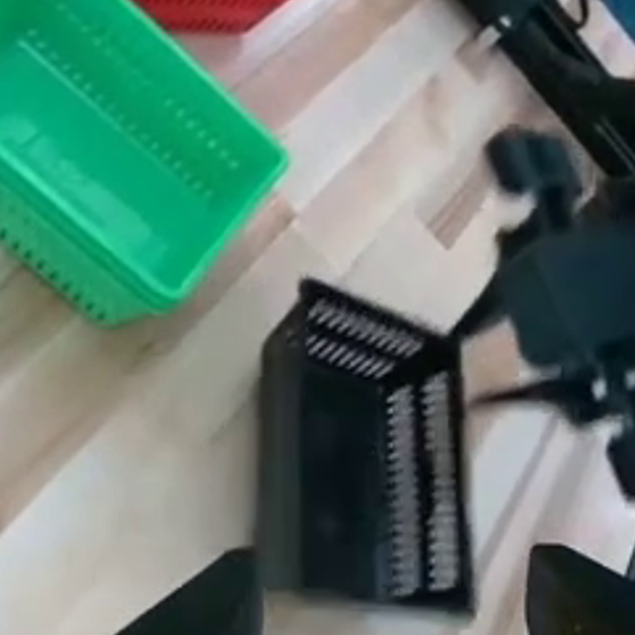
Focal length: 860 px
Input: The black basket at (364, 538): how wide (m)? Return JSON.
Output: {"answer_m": 0.107}
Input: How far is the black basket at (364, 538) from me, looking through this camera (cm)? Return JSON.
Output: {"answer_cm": 46.4}
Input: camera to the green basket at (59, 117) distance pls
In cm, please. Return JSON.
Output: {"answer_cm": 42.3}
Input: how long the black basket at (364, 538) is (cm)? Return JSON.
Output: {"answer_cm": 15.4}
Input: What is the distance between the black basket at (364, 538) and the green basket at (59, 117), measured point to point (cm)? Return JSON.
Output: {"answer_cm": 26.7}
